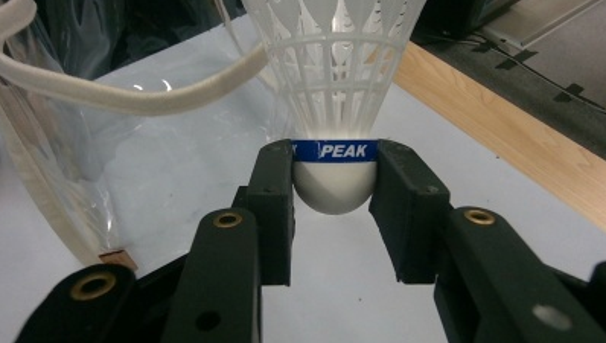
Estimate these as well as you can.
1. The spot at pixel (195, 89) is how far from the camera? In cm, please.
11.6 cm.
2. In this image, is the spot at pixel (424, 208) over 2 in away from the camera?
Yep.
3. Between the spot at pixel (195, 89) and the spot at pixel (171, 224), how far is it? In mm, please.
231 mm.
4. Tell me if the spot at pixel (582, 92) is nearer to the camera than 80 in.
Yep.
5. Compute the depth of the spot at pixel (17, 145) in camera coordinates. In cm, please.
16.8 cm.
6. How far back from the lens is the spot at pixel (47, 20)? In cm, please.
28.6 cm.
